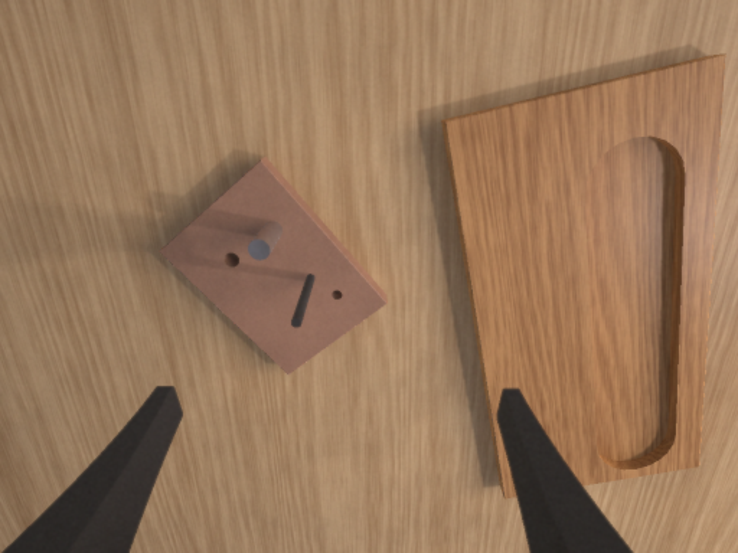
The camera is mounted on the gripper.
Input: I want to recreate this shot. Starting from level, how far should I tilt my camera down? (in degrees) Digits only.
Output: 68
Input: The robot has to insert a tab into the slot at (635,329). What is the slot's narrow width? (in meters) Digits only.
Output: 0.042
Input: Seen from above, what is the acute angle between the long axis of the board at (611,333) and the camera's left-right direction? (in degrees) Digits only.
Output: 77
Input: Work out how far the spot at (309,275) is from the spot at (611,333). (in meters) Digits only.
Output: 0.156
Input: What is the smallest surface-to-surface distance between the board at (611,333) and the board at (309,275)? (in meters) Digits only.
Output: 0.040
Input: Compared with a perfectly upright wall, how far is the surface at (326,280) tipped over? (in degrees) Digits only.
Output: 90
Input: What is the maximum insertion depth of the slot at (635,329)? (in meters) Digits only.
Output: 0.007
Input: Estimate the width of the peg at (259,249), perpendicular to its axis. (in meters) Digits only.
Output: 0.009
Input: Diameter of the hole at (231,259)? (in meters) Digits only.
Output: 0.007
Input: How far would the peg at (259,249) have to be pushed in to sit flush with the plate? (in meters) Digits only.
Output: 0.027
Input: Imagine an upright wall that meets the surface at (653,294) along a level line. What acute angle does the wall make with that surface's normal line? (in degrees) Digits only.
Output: 0
